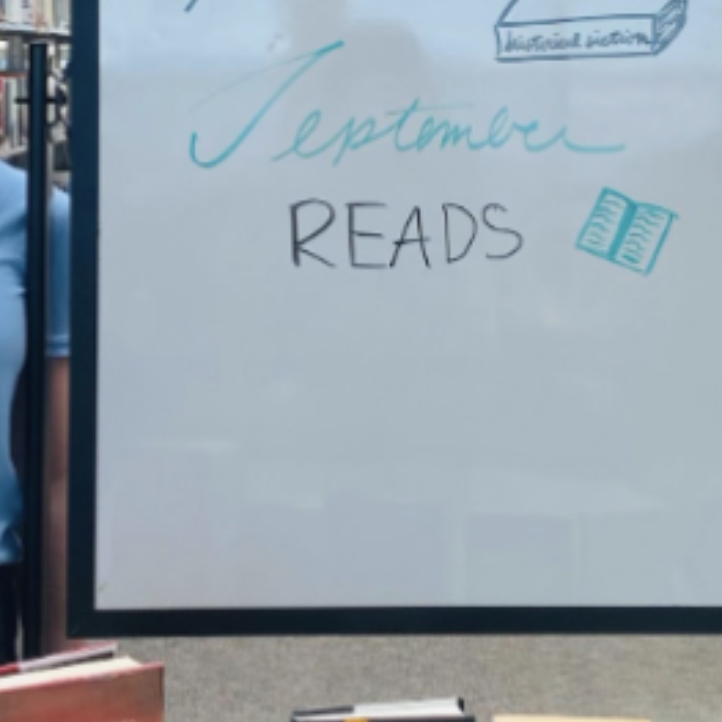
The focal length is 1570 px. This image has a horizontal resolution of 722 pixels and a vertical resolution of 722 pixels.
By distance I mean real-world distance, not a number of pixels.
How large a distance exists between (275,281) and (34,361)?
26 centimetres

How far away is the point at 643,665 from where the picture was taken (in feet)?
13.3

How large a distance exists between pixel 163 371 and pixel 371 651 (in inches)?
112

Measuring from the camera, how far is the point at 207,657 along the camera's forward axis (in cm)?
419

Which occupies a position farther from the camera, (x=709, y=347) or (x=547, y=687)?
(x=547, y=687)

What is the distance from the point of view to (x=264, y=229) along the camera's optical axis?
1.41 m

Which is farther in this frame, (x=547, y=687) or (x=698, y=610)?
(x=547, y=687)

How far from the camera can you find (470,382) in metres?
1.42

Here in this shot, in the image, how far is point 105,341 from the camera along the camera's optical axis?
4.66ft

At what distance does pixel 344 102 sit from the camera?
1400 millimetres

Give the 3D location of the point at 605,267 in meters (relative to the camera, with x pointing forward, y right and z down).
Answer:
(1.40, 0.22, -0.08)

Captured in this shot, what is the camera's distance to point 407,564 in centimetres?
143

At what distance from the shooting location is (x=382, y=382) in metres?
1.42

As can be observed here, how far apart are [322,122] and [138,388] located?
11.4 inches

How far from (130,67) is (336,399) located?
1.14 ft

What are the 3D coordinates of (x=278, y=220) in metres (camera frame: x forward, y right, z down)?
(1.41, -0.07, -0.13)

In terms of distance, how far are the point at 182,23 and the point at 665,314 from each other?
50 cm

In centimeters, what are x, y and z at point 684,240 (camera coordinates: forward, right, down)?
(139, 29, -11)

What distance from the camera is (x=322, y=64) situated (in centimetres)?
140

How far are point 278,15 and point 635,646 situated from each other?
10.4ft
